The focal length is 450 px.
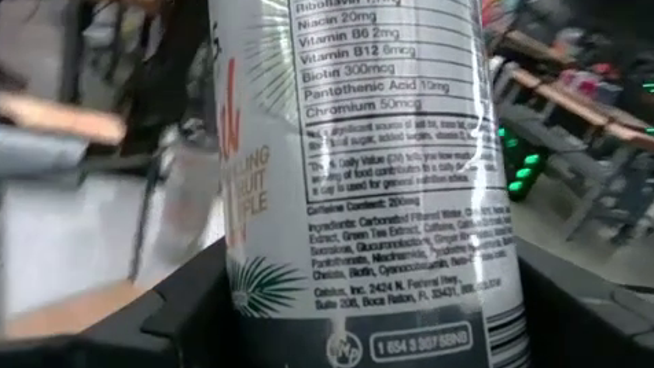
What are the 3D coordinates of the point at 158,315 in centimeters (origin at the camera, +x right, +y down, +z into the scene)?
(-2.5, 1.9, 6.5)

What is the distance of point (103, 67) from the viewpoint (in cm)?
258.0

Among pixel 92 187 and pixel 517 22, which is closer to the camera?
pixel 92 187

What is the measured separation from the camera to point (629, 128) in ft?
9.342

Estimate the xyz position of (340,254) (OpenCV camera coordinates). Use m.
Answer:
(0.002, 0.011, 0.067)

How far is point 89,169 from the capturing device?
0.623 meters

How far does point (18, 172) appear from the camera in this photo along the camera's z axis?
0.554m

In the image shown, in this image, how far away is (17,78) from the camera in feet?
7.271

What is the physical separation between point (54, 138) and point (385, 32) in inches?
24.93

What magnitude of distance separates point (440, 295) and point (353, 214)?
1.8 centimetres

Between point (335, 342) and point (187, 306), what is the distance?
23mm

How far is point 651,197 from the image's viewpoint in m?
3.233

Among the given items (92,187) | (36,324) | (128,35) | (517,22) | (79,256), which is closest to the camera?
(36,324)

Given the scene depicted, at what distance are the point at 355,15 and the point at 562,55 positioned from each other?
4063 mm

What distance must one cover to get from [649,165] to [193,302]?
379.4 cm

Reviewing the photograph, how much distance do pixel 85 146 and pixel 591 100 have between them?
3453 millimetres

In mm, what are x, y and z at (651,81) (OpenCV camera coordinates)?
(2313, -728, 3140)

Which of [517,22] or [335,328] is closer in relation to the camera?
[335,328]

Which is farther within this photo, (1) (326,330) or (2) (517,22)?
(2) (517,22)

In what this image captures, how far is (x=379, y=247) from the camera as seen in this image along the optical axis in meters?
0.066

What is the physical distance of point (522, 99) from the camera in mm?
3731

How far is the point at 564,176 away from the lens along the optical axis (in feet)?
11.019

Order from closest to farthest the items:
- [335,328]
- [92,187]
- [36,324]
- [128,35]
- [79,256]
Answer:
[335,328] → [36,324] → [79,256] → [92,187] → [128,35]
